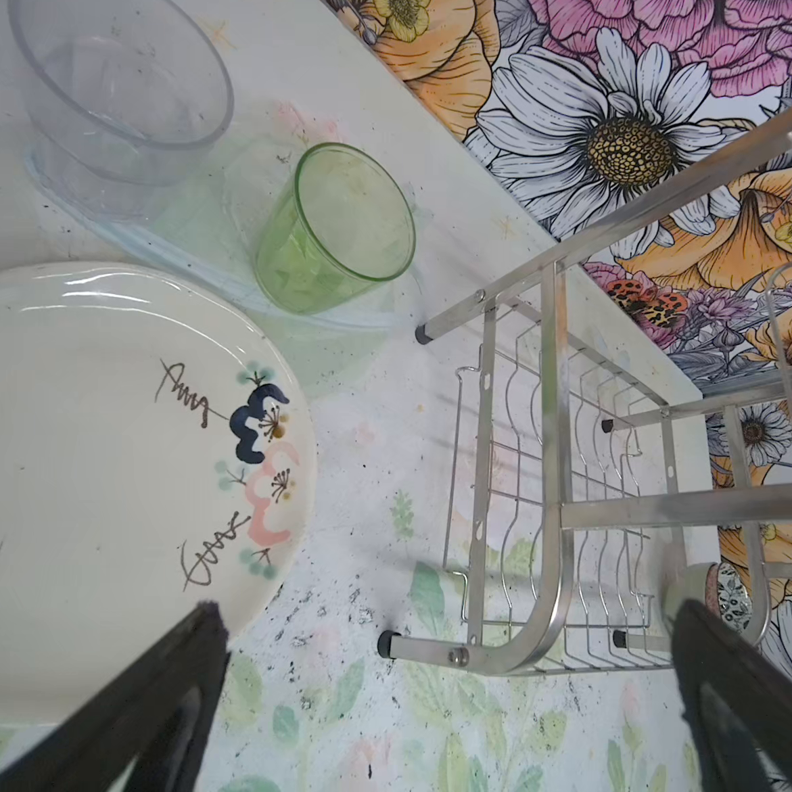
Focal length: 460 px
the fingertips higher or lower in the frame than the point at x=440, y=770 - Higher.
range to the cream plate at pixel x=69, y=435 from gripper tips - 234 mm.
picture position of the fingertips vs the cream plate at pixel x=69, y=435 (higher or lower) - Lower.
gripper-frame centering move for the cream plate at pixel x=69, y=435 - Left 189 mm, down 41 mm.
